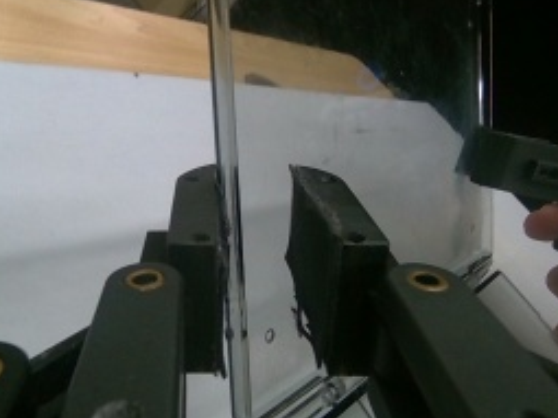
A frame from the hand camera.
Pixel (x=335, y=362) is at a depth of 82 millimetres.
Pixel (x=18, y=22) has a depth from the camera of 245 millimetres.
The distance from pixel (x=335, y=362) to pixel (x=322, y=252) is 19 millimetres.
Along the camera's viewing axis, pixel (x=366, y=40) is 157 millimetres out.
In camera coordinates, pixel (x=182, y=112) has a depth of 247 millimetres.
